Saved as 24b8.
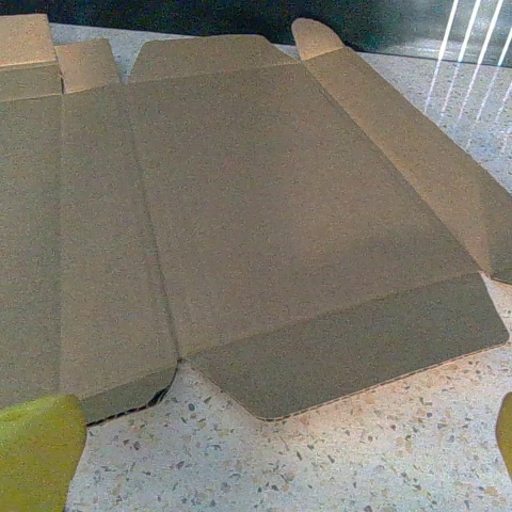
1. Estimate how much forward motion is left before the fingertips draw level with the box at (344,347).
8.6 cm ahead.
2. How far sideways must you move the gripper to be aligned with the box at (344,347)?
Estimate: 2.6 cm to the right.
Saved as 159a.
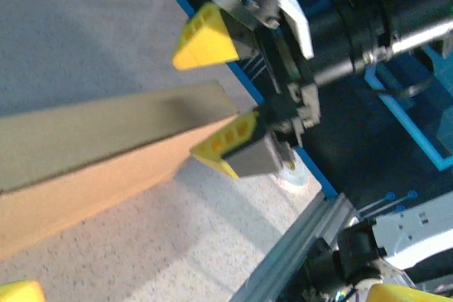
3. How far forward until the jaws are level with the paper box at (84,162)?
Close to 13.5 cm.
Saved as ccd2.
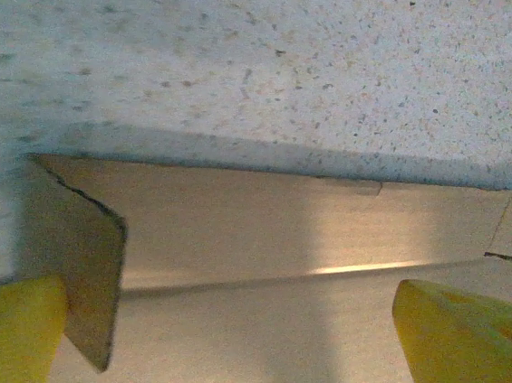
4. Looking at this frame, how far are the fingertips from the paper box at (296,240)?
Approximately 8.3 cm.
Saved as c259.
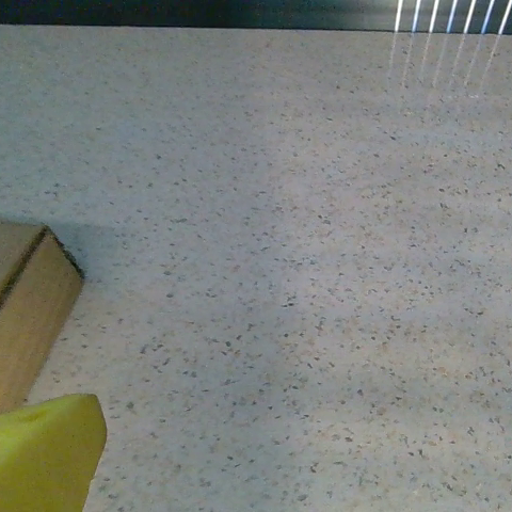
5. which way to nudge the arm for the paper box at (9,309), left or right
Should be left.
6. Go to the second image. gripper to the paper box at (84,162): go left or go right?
Going by the photo, left.
